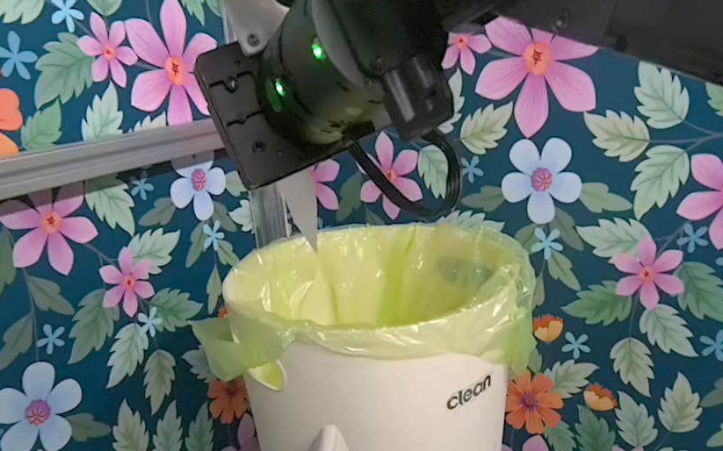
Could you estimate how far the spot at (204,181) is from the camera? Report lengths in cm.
Roughly 75.7 centimeters.
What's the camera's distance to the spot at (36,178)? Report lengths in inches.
Somewhere near 22.1 inches.
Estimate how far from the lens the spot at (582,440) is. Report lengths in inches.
About 27.6 inches.
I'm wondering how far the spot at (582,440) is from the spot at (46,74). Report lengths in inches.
Around 27.3 inches, point to point.
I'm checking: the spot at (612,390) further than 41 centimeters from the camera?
Yes
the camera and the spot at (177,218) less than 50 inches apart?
Yes
